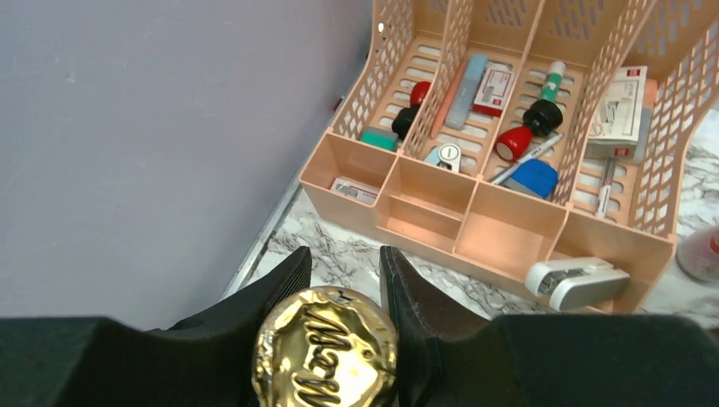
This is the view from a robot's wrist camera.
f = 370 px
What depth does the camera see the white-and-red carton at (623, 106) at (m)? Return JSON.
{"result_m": 0.40}
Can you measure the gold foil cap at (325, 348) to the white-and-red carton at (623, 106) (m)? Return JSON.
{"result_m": 0.46}
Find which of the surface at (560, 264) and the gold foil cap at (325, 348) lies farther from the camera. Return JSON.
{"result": "surface at (560, 264)"}
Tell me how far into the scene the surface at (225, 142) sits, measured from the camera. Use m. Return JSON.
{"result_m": 0.37}
